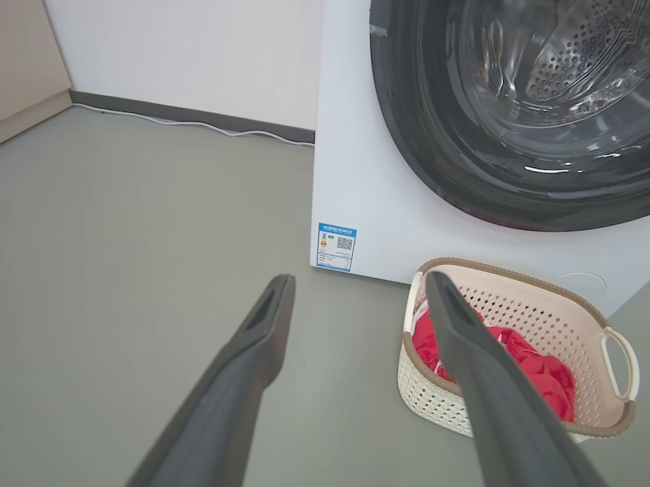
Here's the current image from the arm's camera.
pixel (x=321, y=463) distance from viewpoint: 445 millimeters
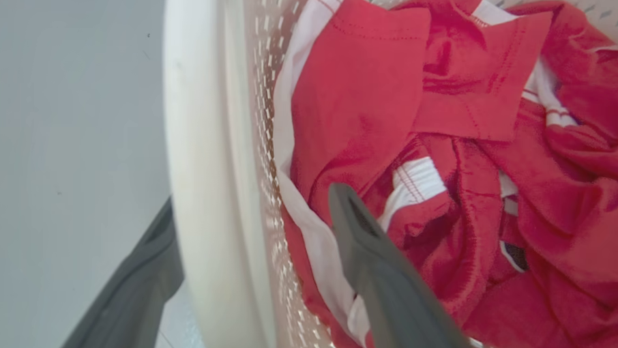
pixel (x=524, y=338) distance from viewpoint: 170 millimeters
